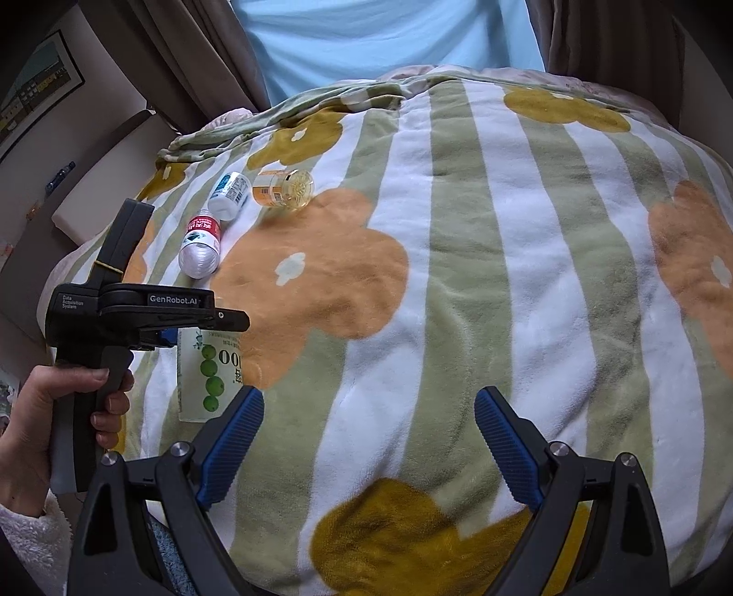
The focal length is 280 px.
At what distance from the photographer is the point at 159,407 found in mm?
268

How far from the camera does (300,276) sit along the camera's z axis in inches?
11.92

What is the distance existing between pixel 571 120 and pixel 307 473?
1.880ft

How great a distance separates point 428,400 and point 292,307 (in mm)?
166

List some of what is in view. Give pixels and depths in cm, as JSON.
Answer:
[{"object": "fleecy blanket", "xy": [458, 256], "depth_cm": 25.2}]

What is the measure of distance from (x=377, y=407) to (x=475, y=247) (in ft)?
0.569

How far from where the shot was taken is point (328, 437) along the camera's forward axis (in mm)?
198

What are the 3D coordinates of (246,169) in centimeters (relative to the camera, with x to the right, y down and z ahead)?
(-26.6, -31.9, 52.6)

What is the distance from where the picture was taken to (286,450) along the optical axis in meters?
0.203

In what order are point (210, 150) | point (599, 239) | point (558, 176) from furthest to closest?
point (210, 150) > point (558, 176) > point (599, 239)

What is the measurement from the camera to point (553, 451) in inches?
2.63

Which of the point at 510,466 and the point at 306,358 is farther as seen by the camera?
the point at 306,358

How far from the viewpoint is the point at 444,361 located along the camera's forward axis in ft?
0.653

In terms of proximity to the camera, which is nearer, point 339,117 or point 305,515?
point 305,515

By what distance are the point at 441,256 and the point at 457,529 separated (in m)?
0.232

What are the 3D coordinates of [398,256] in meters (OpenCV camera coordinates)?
(0.031, -0.055, 0.269)

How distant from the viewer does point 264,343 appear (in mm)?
274

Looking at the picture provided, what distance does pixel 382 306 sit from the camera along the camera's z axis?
0.247 meters
